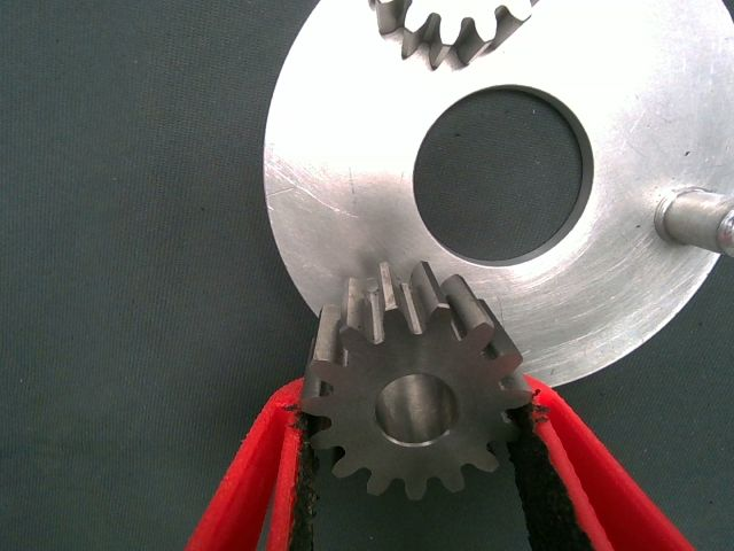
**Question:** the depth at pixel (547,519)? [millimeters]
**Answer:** 70 mm

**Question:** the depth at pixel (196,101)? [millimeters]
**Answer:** 112 mm

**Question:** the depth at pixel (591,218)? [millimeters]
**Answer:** 115 mm

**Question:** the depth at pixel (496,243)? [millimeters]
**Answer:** 123 mm

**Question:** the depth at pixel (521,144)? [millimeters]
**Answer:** 115 mm

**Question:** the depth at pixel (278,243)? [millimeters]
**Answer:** 117 mm

